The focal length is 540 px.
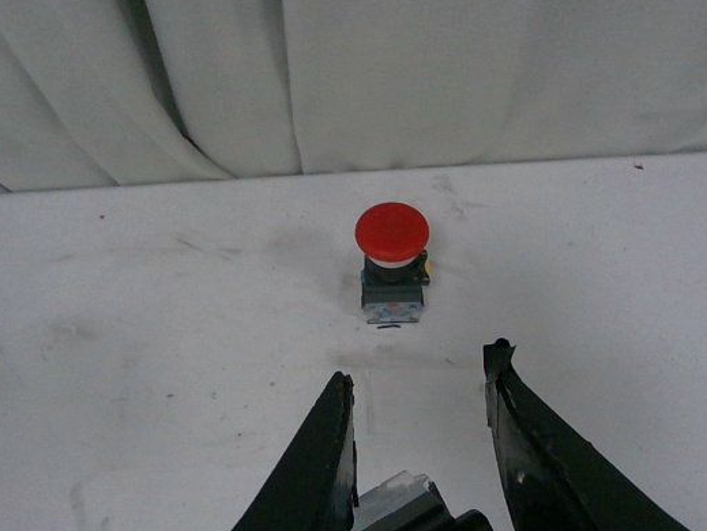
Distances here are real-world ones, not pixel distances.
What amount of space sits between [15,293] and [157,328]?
110 millimetres

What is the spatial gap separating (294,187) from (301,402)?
16.8 cm

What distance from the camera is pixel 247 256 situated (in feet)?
1.228

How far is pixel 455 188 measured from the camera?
398mm

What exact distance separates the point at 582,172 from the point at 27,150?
395mm

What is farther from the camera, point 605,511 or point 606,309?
point 606,309

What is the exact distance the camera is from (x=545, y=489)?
0.076 m

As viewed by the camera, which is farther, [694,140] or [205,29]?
[694,140]

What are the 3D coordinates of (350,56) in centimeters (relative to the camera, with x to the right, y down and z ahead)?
(-0.2, -11.7, 30.0)

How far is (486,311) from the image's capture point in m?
0.338

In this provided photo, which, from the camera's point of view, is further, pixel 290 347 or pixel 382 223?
pixel 290 347

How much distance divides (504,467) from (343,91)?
27.3 cm

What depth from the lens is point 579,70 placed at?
322 mm

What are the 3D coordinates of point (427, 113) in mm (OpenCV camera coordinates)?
(47, -98, 348)

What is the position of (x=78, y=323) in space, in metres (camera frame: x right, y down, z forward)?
(-0.179, 0.038, 0.351)

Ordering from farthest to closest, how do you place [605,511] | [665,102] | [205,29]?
[665,102], [205,29], [605,511]

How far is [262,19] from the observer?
0.280 metres

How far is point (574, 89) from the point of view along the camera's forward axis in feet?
1.101

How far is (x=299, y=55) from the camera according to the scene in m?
0.296

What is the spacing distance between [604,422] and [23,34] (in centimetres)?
36.8

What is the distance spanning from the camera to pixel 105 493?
0.942ft

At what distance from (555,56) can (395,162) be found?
0.132 metres

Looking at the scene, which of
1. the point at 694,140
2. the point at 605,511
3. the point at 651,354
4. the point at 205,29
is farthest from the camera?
the point at 694,140
